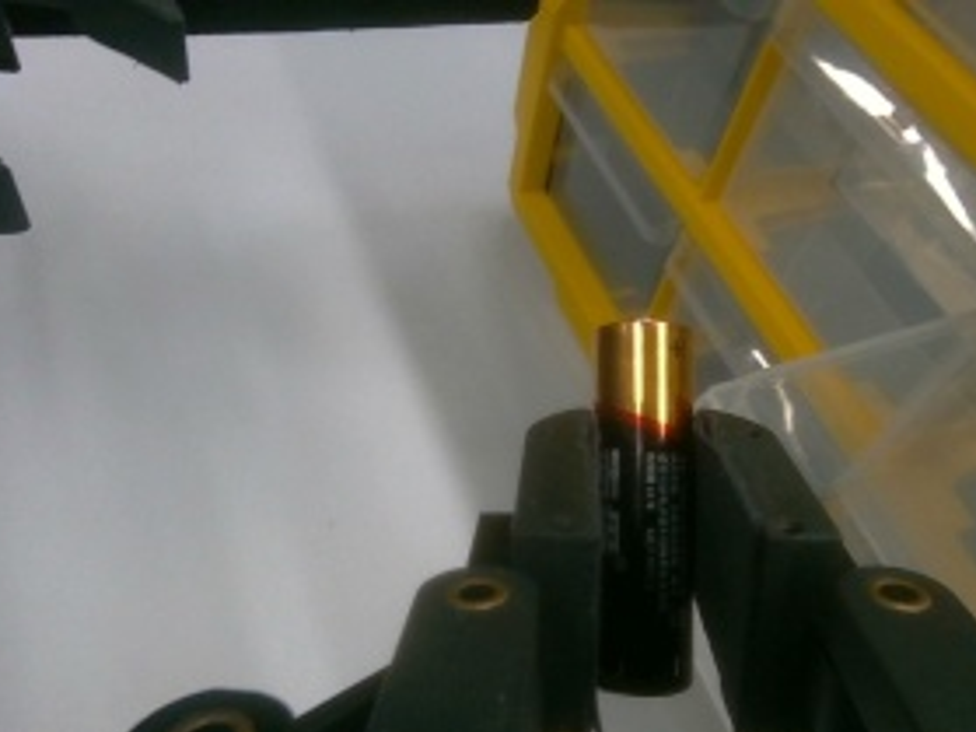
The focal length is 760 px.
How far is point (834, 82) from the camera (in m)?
0.217
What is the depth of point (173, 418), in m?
0.323
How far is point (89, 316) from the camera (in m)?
0.341
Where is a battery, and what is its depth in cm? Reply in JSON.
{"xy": [638, 509], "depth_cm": 9.5}
